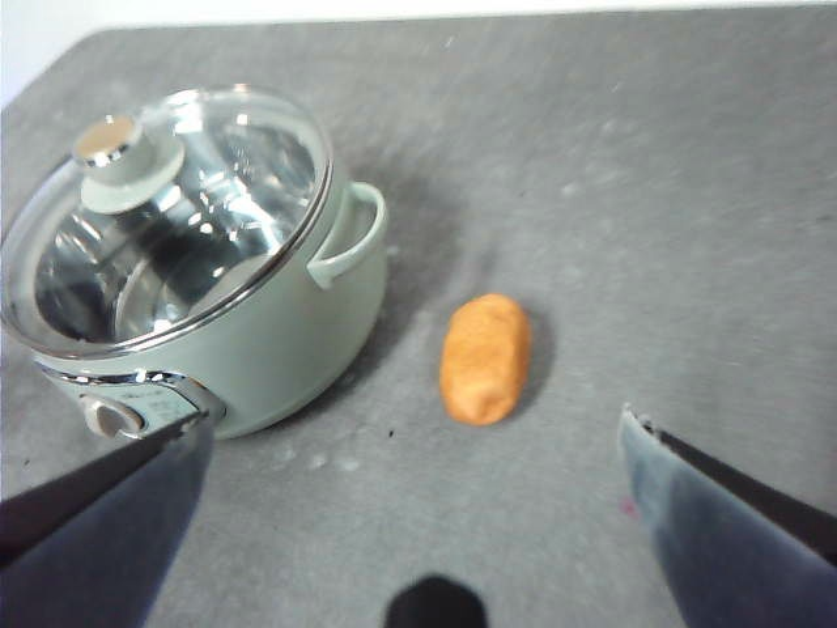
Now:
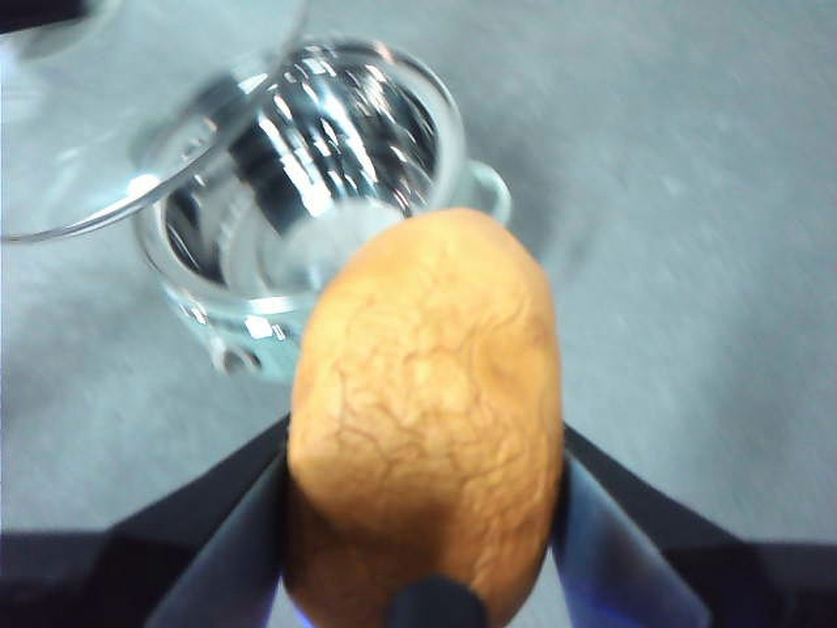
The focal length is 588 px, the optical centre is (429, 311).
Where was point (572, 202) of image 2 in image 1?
[474, 221]
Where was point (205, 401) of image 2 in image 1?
hidden
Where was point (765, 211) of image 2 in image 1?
[661, 197]
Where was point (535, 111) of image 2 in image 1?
[431, 147]
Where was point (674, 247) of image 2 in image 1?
[578, 246]
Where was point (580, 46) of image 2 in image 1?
[467, 85]
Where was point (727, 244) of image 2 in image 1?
[629, 233]
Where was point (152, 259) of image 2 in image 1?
[19, 324]
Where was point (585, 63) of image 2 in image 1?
[473, 98]
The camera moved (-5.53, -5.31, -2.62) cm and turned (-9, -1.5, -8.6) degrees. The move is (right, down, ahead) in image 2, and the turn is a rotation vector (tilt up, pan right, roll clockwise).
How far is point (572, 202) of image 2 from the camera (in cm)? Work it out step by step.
In image 1: (474, 221)
Lens distortion: small
With the camera's turn undone = (474, 221) rotated by (9, 1.5, 8.6) degrees = (512, 133)
Shift in y = 133 - 202 = -69 px
Pixels from centre = 133 - 311 = -178 px
Depth = (focal length * move down - pixels from centre * move ahead) / shift = (588 * (-5.31) - (-178) * (-2.62)) / (-69) = (-3122.28 - 466.36) / (-69) = -3588.64 / (-69) = 52.0 cm
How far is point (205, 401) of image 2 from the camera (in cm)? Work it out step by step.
In image 1: hidden, so can't triangulate
Estimated depth ≈ 48.3 cm
